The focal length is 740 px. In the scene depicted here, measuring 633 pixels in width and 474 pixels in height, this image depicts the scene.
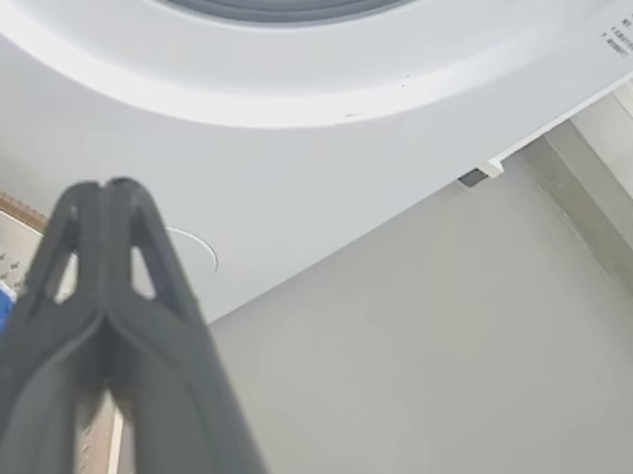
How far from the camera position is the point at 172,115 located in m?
0.528

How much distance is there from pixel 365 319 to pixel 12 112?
641mm

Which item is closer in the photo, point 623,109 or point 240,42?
point 240,42

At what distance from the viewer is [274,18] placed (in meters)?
0.495

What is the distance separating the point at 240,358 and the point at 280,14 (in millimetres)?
446

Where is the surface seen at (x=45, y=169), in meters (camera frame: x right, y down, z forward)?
(-0.216, -0.052, 0.565)

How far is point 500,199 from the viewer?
1596 mm

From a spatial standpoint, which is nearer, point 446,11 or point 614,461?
point 446,11

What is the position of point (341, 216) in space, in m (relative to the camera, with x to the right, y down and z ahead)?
(0.019, -0.017, 0.636)

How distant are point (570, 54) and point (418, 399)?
625 millimetres

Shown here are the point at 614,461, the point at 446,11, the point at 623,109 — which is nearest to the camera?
the point at 446,11

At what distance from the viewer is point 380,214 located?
63.9 cm

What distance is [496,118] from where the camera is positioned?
1.835 ft

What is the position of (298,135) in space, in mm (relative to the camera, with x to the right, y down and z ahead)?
(-14, -75, 558)

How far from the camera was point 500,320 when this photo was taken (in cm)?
132.1

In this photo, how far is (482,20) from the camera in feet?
1.678

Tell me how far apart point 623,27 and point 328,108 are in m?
0.191

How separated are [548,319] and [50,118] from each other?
1.125 meters

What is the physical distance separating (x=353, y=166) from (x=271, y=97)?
0.088m

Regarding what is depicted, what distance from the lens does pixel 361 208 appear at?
63.1cm

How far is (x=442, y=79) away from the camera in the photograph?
1.777 feet

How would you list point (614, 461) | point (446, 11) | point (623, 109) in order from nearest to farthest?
point (446, 11)
point (614, 461)
point (623, 109)
